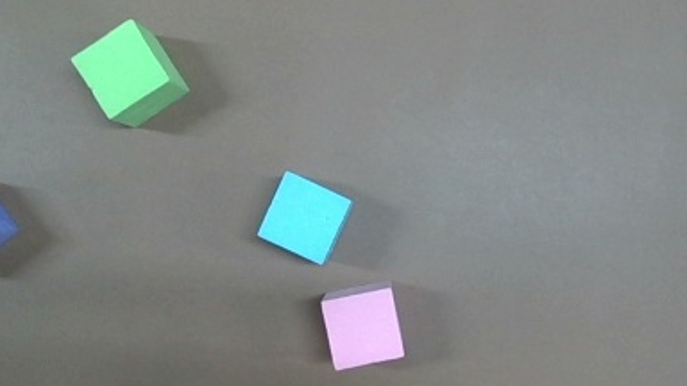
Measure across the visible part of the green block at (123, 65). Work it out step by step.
True size ≈ 7.3 cm
Opposite edges: (104, 35), (155, 113)
Size in the image = √((155 − 104)² + (113 − 35)²) = 93 px
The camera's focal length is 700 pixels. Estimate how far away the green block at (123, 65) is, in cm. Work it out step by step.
Depth = focal length × true size ÷ size in the image = 700 × 7.3 ÷ 93 = 54.9 cm
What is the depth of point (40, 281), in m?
0.62
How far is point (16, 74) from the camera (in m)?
0.62
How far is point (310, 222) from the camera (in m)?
0.57
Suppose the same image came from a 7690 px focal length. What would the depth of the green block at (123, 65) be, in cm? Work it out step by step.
Depth = focal length × true size ÷ size in the image = 7690 × 7.3 ÷ 93 = 603.6 cm
